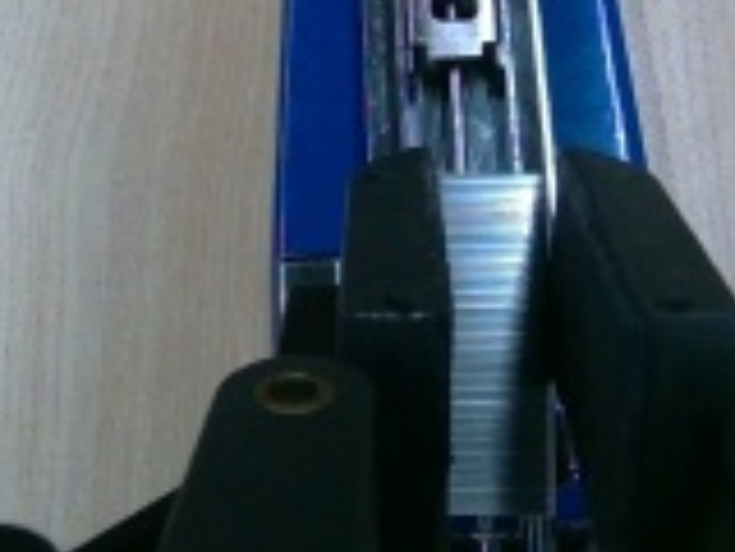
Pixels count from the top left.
Taking depth into account, the point at (659, 195) and the point at (181, 227) are 0.090 meters apart.
Taking depth into account, the point at (617, 443) and the point at (420, 140) are 0.063 meters apart.
Taking depth into account, the point at (277, 301) and the point at (39, 6) are 0.070 meters apart.
Of the point at (617, 443) and the point at (181, 227), the one sitting further away is the point at (181, 227).
Comparing the point at (516, 269) and the point at (277, 301), the smaller distance from the camera belongs to the point at (516, 269).
The camera is separated from the point at (659, 195) by 0.091 meters.
Seen from the camera, the point at (420, 140) lies at a depth of 0.132 meters.
